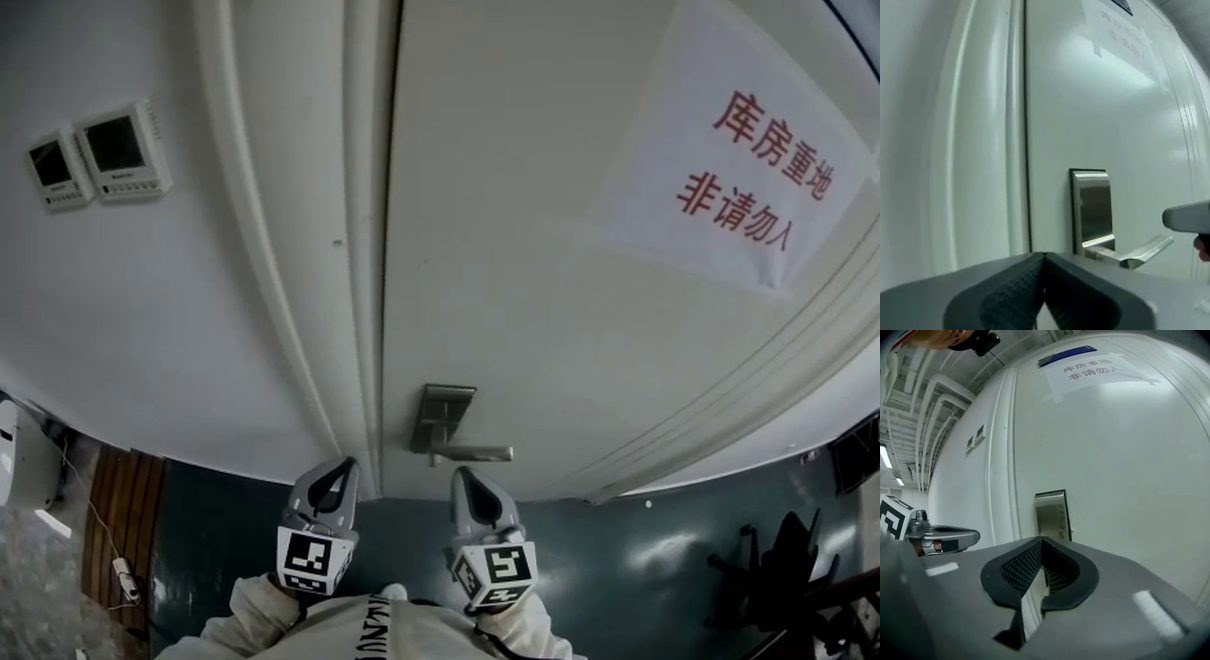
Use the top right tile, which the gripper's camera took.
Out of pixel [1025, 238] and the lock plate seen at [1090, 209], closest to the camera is pixel [1025, 238].
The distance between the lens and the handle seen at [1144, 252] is 8 in.
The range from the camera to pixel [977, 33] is 7 in.
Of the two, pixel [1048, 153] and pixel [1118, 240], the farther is pixel [1118, 240].
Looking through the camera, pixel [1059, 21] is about 11 in away.
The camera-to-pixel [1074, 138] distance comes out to 10 in.
